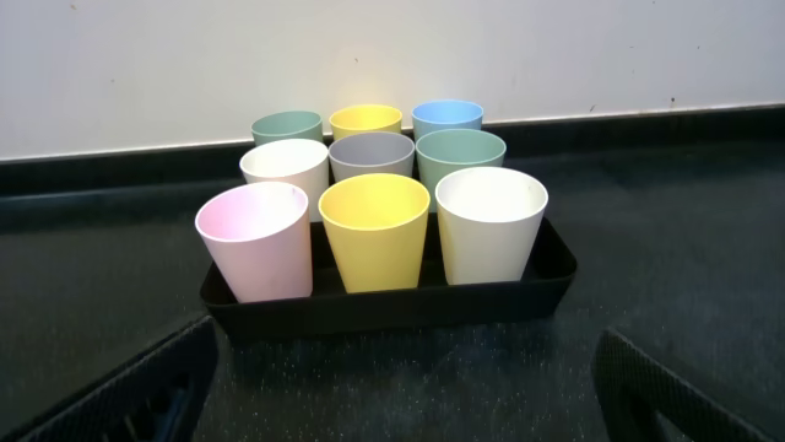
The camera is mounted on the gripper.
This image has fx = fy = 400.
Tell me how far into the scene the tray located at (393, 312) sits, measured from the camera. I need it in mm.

about 269 millimetres

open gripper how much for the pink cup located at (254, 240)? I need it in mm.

about 65 millimetres

